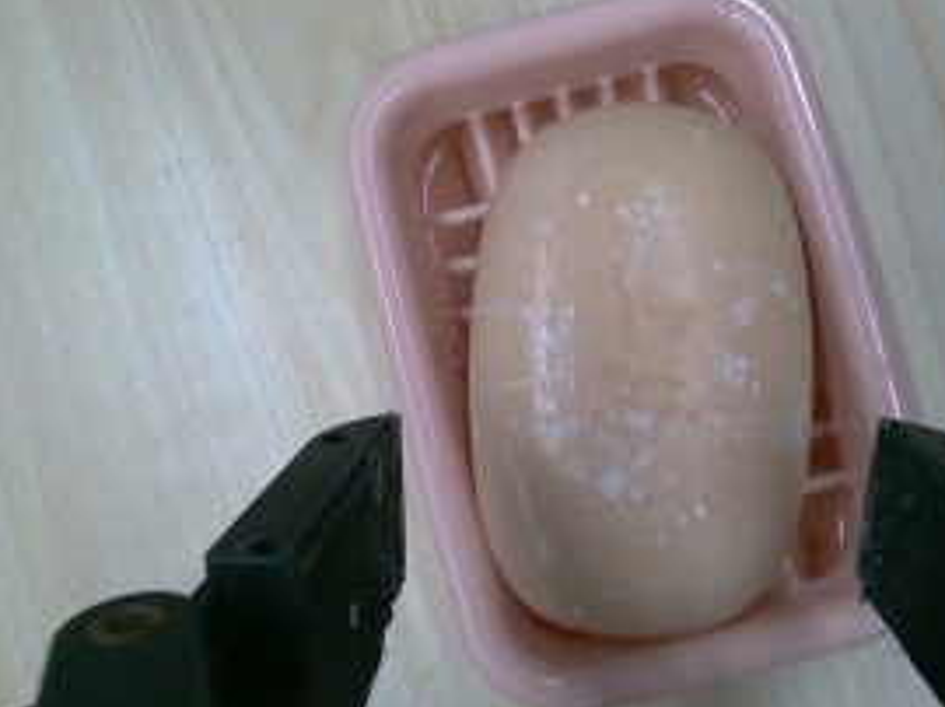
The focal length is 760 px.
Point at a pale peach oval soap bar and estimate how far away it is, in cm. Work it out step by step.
Pixel: (635, 365)
Endpoints: (640, 103), (640, 635)
Span in pixels = 635 - 103 = 532 px
Actual span: about 8.9 cm
Depth = focal length * actual span / span in pixels = 760 * 8.9 / 532 = 12.7 cm
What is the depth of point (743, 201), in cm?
12.4
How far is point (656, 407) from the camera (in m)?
0.120
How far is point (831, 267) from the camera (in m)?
0.134
